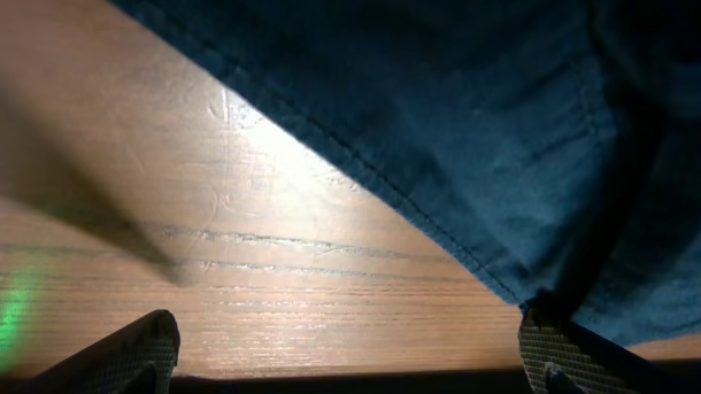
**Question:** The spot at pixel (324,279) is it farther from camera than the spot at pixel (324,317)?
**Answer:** No.

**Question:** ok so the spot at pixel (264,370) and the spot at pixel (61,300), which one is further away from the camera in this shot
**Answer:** The spot at pixel (264,370).

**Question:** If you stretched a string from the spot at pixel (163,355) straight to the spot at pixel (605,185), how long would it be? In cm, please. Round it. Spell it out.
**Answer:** Eleven centimetres.

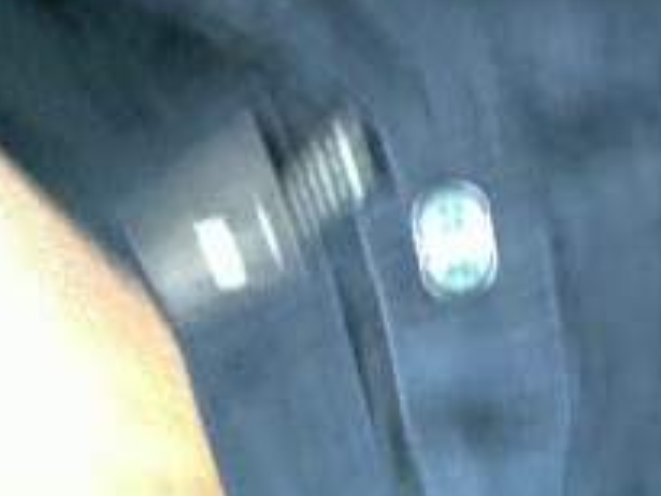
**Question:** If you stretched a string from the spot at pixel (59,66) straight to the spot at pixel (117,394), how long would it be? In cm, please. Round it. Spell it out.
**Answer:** Seven centimetres.

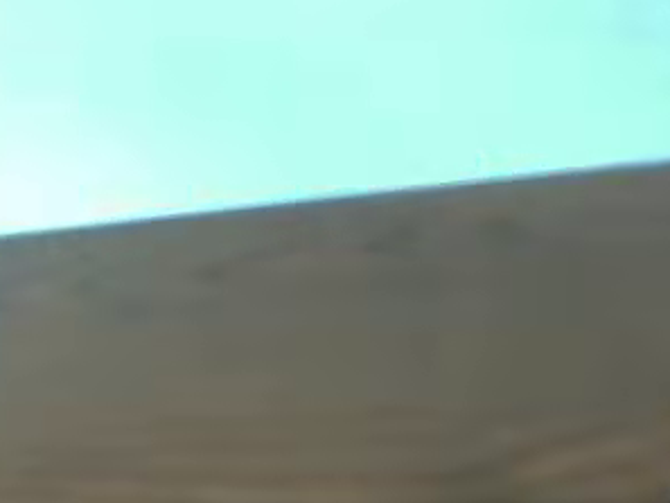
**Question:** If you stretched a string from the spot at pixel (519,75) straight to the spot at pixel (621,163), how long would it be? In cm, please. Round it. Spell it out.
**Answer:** Eleven centimetres.

